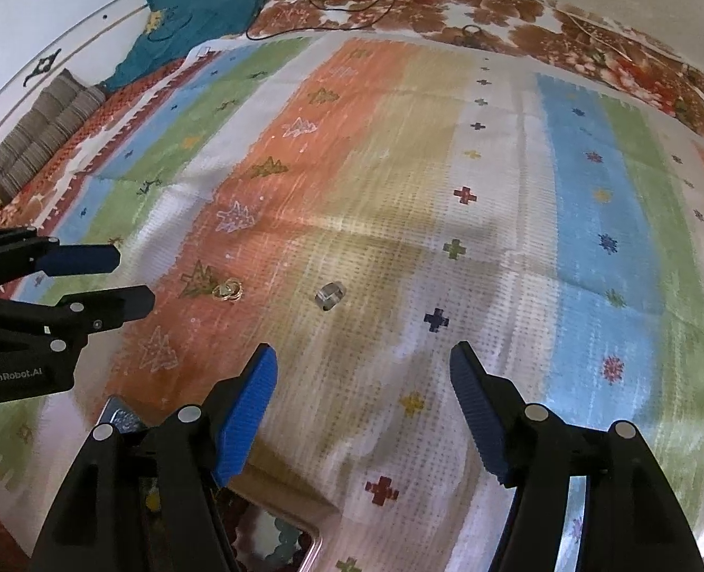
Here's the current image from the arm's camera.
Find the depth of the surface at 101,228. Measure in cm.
30.2 centimeters
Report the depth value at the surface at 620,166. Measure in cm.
26.4 centimeters
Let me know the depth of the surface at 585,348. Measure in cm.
18.5 centimeters
